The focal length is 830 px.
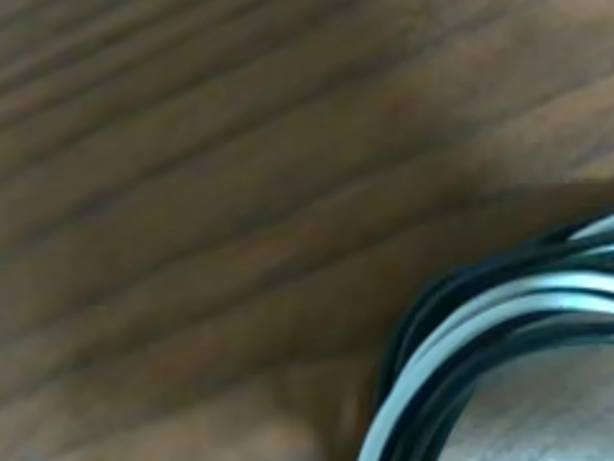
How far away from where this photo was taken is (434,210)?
156 mm

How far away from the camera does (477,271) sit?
0.15 metres

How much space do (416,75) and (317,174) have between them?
0.03 m

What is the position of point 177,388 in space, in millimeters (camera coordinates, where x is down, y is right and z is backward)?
(29, -23, -159)

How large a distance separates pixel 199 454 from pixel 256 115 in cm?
6.4

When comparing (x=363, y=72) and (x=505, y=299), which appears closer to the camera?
(x=505, y=299)

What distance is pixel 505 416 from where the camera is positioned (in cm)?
15.1

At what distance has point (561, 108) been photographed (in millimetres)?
154

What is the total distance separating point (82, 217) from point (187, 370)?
0.03m

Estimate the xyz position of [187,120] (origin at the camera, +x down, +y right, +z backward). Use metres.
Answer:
(-0.020, -0.021, -0.163)

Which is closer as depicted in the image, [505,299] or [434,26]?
[505,299]

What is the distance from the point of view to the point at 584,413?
0.15 m

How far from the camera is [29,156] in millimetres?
167

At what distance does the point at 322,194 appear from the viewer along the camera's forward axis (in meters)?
0.16

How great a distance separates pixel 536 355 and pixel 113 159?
3.42 inches

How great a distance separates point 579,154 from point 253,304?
68 millimetres

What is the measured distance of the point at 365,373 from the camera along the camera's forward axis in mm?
155

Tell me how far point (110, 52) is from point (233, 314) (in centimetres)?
5.4

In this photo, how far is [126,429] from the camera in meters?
0.16

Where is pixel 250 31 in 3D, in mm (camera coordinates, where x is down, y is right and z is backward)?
(-37, -10, -163)
